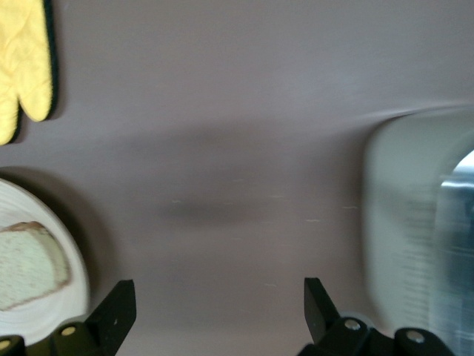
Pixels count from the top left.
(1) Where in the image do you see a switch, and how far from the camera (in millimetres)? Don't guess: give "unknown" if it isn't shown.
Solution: unknown
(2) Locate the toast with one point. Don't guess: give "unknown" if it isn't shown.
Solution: (x=30, y=263)
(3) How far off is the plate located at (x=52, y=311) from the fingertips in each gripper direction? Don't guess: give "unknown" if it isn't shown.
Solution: 268mm left / 168mm down / 248mm forward
